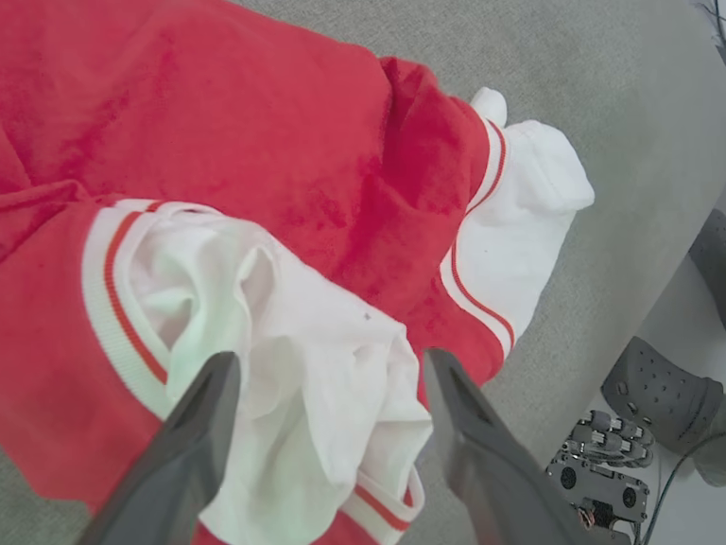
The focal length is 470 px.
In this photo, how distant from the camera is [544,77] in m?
0.294

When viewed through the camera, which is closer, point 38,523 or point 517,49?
point 38,523

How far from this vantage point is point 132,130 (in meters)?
0.172

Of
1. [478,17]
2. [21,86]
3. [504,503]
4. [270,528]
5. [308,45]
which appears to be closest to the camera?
[504,503]

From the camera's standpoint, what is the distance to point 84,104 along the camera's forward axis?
16.3cm

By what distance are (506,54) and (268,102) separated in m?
0.163

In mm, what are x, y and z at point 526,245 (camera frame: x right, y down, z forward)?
(87, -14, 255)

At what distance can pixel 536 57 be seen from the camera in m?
0.294

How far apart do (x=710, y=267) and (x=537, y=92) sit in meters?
0.802

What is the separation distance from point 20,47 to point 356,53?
135 mm

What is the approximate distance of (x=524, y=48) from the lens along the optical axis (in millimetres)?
290

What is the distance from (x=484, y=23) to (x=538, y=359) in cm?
19.7

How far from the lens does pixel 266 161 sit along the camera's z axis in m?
0.194

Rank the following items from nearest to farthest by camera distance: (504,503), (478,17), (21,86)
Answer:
(504,503)
(21,86)
(478,17)

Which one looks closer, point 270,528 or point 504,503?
point 504,503

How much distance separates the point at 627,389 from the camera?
683mm

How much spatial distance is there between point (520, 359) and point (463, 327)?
4.7 cm

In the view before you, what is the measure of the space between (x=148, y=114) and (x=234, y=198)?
0.146ft

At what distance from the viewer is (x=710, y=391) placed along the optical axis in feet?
2.300

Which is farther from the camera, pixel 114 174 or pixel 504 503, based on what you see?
pixel 114 174

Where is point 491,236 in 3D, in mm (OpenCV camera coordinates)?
(66, -19, 249)

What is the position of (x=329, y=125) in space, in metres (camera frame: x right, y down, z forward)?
(-0.015, -0.065, 0.208)

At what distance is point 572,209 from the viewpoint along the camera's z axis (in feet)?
0.864
